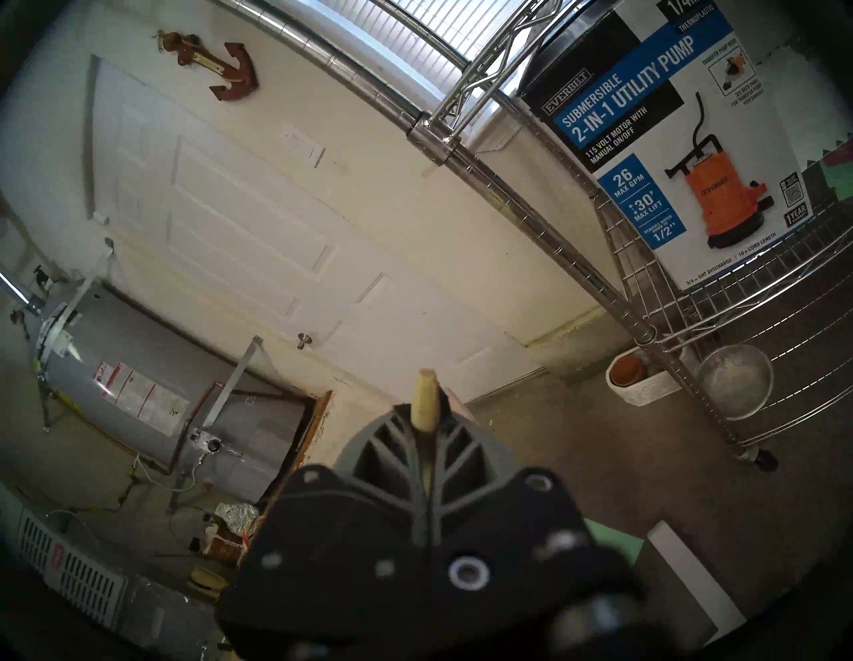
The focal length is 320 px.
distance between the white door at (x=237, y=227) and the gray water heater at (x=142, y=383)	90.8 cm
